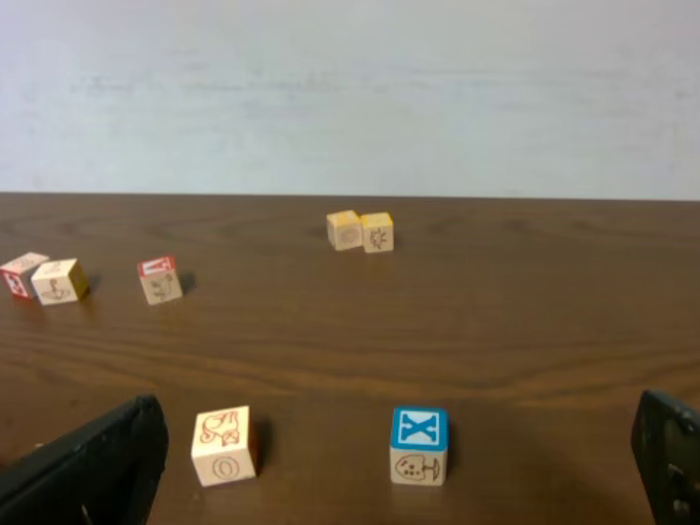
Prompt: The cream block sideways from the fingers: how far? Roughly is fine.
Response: left by 91 millimeters

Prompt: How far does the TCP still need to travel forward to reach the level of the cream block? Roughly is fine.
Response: 119 millimeters

